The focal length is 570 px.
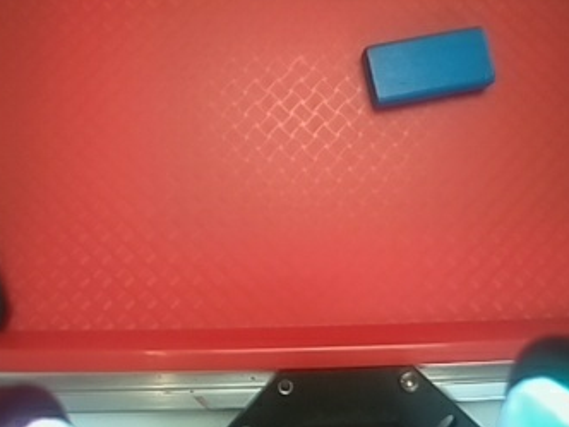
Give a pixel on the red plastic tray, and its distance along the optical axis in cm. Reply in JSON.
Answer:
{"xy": [297, 230], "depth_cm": 28.9}

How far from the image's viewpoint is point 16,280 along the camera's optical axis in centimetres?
28.9

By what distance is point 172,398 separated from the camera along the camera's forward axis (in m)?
0.284

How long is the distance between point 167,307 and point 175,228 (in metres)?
0.040

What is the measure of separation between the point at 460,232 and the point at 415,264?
1.13 inches

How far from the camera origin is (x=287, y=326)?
0.935ft

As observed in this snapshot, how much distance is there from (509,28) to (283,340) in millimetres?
202

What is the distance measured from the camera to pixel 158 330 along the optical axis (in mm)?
286

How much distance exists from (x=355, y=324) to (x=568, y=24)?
19.7 centimetres

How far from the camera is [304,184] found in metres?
0.291

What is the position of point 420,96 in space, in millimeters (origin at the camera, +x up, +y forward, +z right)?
(59, 283, 68)

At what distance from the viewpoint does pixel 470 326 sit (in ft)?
0.917

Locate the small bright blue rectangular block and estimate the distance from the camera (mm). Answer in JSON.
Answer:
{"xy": [429, 66], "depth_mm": 281}

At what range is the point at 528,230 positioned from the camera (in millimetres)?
287

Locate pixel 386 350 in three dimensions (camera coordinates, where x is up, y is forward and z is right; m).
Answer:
(-0.066, 0.270, 0.049)

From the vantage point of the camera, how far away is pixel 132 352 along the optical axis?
0.275 meters
